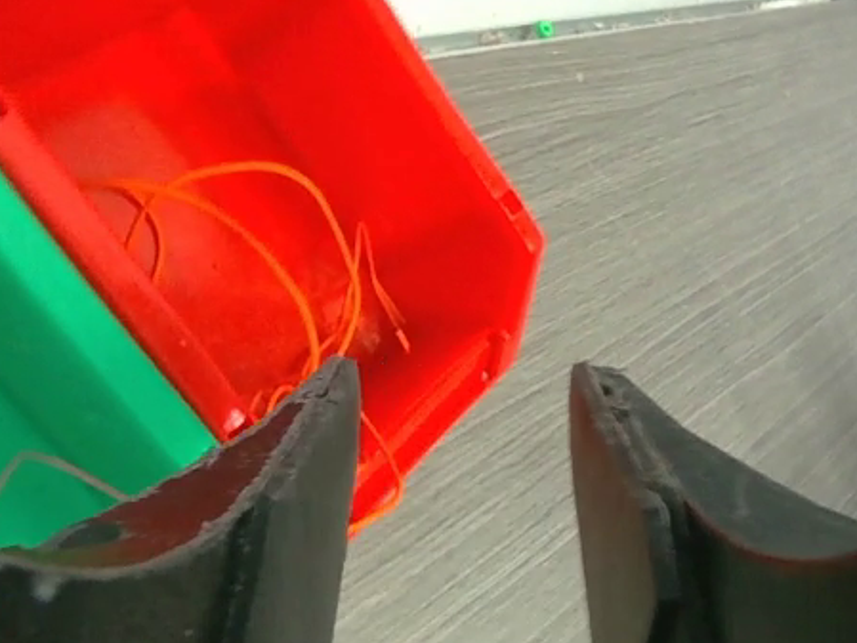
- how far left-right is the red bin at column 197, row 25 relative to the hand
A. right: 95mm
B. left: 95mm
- B.
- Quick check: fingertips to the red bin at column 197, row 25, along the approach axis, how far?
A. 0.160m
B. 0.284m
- A.
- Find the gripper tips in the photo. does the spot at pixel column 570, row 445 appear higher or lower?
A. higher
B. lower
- B.
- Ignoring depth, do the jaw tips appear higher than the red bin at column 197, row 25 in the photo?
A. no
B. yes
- A.
